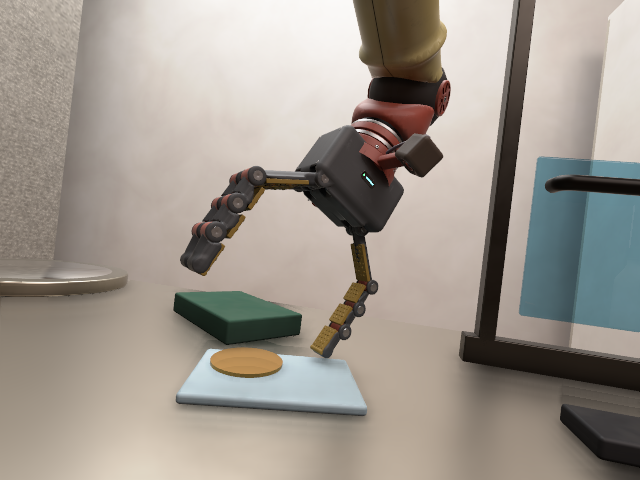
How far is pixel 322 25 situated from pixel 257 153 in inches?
28.88

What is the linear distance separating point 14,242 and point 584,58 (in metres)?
2.649

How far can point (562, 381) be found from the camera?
13.96 inches

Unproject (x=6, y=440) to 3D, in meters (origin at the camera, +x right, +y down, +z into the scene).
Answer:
(-0.158, 0.101, 0.170)

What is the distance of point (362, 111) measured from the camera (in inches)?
12.91

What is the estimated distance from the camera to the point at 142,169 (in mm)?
1909

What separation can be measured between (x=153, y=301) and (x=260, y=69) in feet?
5.377

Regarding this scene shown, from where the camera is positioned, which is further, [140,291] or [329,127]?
[329,127]

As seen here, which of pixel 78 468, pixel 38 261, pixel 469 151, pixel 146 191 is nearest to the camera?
pixel 78 468

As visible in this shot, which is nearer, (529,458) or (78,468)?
(78,468)

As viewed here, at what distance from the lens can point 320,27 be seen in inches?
68.40

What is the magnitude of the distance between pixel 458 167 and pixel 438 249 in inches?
15.79

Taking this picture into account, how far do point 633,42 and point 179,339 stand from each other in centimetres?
171.8

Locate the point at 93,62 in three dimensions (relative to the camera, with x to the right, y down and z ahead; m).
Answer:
(-1.330, -1.042, 1.980)

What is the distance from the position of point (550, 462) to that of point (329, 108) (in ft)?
5.641

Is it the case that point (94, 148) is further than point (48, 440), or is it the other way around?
point (94, 148)

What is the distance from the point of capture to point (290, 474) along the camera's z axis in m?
0.169

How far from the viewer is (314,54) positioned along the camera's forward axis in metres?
1.741

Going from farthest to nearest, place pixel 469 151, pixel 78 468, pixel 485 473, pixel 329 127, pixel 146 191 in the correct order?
pixel 146 191, pixel 329 127, pixel 469 151, pixel 485 473, pixel 78 468

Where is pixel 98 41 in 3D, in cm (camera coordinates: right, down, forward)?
(-129.9, -116.4, 197.7)

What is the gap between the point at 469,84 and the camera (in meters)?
1.602

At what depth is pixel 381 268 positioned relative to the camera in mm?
1660

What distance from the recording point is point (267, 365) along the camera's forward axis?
27.7 centimetres
